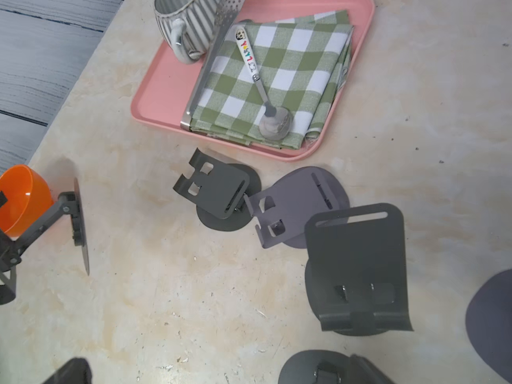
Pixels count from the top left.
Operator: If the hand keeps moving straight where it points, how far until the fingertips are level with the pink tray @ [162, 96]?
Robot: 39.2 cm
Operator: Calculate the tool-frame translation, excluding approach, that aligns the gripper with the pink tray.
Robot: left by 9.4 cm / up by 5.3 cm
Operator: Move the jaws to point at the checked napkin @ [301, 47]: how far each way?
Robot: right by 9.9 cm / up by 11.2 cm
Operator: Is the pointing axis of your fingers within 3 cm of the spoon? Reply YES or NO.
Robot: NO
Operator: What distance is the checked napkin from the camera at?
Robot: 32.6 cm
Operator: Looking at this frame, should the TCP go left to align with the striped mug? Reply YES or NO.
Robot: YES
